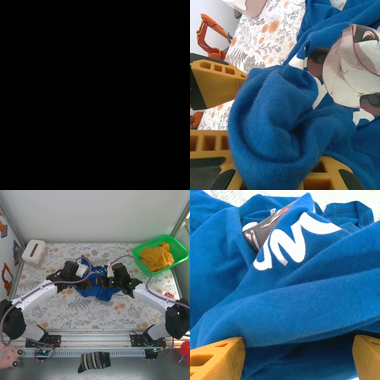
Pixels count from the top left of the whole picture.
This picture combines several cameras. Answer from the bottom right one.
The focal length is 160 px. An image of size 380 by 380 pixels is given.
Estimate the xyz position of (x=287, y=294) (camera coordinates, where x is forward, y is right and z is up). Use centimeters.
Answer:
(7.8, 0.1, -0.5)

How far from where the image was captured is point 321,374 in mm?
96

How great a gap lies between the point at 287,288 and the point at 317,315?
20mm

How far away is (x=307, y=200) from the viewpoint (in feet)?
0.37

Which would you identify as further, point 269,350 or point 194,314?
point 194,314

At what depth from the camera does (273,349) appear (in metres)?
0.09

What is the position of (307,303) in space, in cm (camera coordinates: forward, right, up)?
(7.2, 1.0, -0.8)

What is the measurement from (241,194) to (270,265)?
9.51 inches

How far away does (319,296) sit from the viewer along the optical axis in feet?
0.23

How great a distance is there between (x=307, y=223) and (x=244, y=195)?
0.801ft

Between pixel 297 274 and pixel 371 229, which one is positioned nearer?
pixel 371 229

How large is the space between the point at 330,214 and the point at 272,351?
264mm

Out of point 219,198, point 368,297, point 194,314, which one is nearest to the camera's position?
point 368,297

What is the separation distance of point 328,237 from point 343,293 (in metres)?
0.04

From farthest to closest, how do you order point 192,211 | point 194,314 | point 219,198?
point 219,198, point 192,211, point 194,314

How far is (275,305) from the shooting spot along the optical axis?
7.9 cm

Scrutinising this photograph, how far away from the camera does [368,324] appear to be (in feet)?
0.25

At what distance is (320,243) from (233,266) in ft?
0.46

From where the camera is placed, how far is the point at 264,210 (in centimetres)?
26.3

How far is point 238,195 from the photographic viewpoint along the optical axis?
29.1cm

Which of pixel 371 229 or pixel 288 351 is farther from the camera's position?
pixel 288 351

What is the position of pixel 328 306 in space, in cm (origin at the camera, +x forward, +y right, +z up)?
(6.8, 1.9, -0.9)

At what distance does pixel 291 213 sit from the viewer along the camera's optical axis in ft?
0.35
